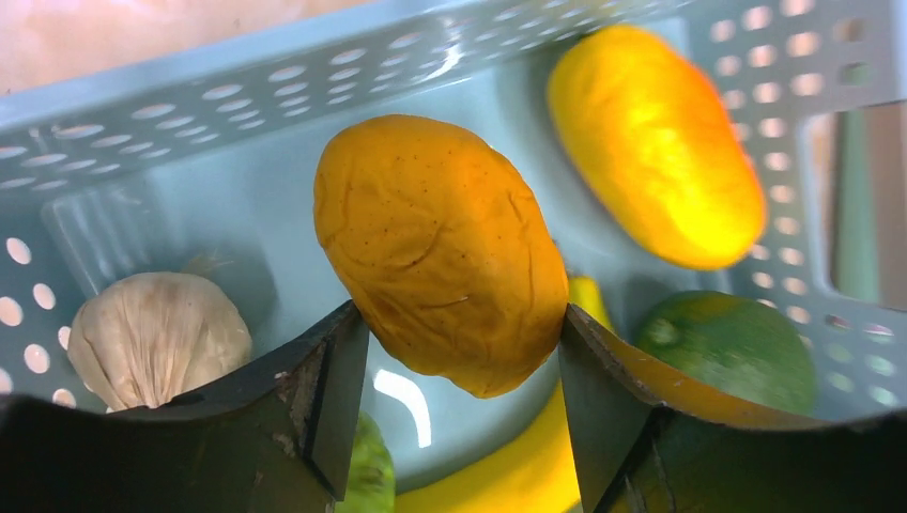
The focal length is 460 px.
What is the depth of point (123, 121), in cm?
10.2
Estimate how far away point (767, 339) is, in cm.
17.8
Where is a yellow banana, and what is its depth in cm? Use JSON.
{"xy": [521, 480], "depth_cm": 19.4}
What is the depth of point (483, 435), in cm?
21.7
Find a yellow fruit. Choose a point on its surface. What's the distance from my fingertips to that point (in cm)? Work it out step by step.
Where the fingertips would meet: at (461, 316), depth ≈ 14.9 cm
Yellow fruit: at (641, 120), depth ≈ 16.1 cm
Ahead = object depth - fingertip depth = 16.1 - 14.9 = 1.2 cm
Right of the fingertips ≈ 6.3 cm
Down from the fingertips ≈ -6.7 cm
Distance = √(ahead² + right² + down²) = √(1.2² + 6.3² + (-6.7)²) = 9.3 cm
